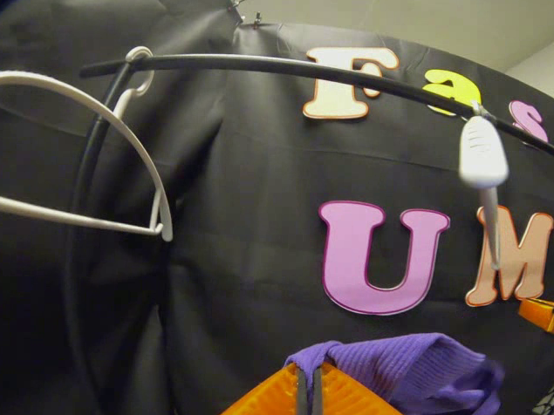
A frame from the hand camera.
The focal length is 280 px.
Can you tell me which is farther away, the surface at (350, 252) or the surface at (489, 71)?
The surface at (489, 71).
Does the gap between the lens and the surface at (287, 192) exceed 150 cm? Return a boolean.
False
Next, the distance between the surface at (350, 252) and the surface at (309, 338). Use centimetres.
22.2 cm.
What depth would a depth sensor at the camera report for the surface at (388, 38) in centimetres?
75.7 cm.
